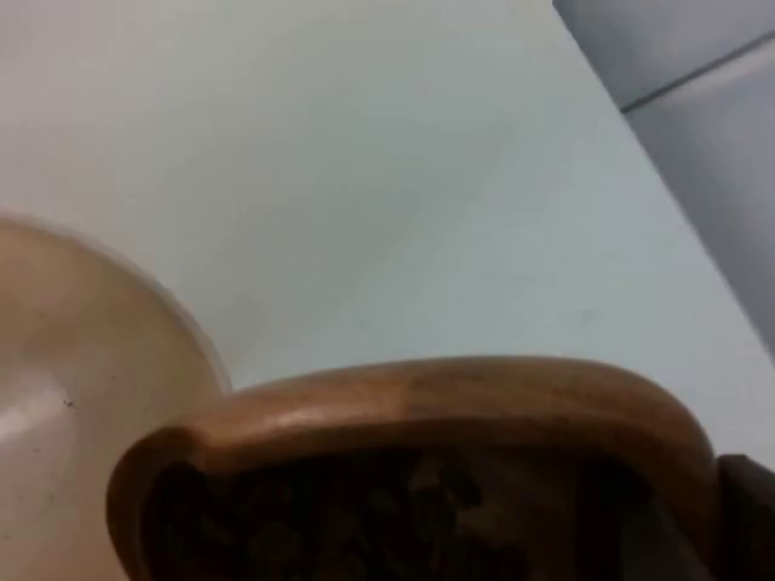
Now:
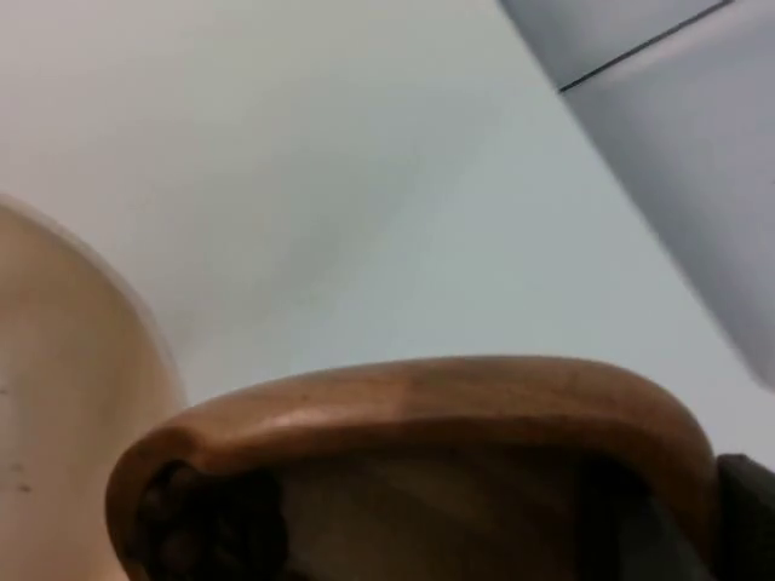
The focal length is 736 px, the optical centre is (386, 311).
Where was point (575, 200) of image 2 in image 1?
[636, 221]
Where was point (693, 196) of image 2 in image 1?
[757, 220]
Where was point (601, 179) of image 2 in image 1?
[662, 201]
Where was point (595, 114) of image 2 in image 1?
[657, 134]
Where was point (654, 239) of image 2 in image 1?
[715, 262]
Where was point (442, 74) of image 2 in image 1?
[505, 93]
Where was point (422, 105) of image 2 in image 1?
[483, 124]
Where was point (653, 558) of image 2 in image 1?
on the gripper
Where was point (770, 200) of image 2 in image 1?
out of view
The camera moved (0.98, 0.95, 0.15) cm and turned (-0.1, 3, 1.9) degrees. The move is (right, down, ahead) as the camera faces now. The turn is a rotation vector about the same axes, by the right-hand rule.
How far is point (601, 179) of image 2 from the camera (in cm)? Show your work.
In image 1: (662, 201)
Lens distortion: small
Without the rotation = (662, 201) rotated by (0.1, -3, -1.9) degrees = (615, 193)
Shift in x = 615 - 601 = 14 px
Pixels from centre = 615 - 386 = 229 px
Depth = (focal length × move right - pixels from centre × move ahead) / shift = (736 × 0.98 - 229 × 0.15) / 14 = (721.28 - 34.35) / 14 = 686.93 / 14 = 49.1 cm
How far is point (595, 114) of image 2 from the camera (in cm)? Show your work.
In image 1: (657, 134)
Lens distortion: small
Without the rotation = (657, 134) rotated by (0.1, -3, -1.9) degrees = (608, 128)
Shift in y = 128 - 114 = 14 px
Pixels from centre = 128 - 311 = -183 px
Depth = (focal length × move down - pixels from centre × move ahead) / shift = (736 × 0.95 - (-183) × 0.15) / 14 = (699.2 - (-27.45)) / 14 = 726.65 / 14 = 51.9 cm
